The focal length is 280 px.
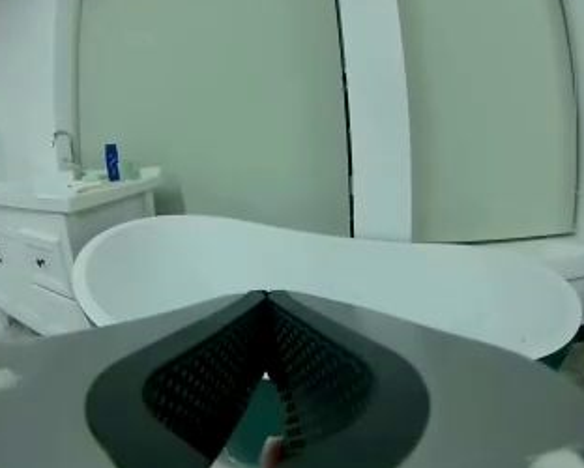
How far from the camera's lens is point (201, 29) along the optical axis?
96.5 centimetres

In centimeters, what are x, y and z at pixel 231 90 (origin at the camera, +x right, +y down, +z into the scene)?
(-25.3, -58.2, 104.4)

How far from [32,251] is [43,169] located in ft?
2.677

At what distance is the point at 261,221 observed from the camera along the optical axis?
123.0 centimetres

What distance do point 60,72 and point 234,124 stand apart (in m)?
1.064

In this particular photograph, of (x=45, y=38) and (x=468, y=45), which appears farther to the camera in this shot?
(x=45, y=38)

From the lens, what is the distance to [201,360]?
3.25 inches

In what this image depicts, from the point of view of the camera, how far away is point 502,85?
827mm

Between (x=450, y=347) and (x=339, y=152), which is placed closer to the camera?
(x=450, y=347)

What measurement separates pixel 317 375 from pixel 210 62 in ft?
4.083

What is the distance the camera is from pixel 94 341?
71 millimetres

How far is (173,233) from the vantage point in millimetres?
916

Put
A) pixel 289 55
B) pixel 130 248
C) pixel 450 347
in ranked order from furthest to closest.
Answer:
pixel 289 55, pixel 130 248, pixel 450 347

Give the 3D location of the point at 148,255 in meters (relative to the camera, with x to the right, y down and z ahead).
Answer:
(-0.440, 0.081, 0.838)

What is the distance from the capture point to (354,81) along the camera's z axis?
846mm

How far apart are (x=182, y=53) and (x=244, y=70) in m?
0.322

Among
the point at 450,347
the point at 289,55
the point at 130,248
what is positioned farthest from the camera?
the point at 289,55

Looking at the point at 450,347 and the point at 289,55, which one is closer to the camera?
the point at 450,347

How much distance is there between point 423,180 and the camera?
1029 millimetres

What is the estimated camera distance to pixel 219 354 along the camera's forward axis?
0.301 feet

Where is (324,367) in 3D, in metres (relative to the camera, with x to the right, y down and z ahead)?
(0.010, 0.042, 0.090)

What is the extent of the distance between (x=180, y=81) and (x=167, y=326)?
4.229 feet

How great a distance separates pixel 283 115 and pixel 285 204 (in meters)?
0.370
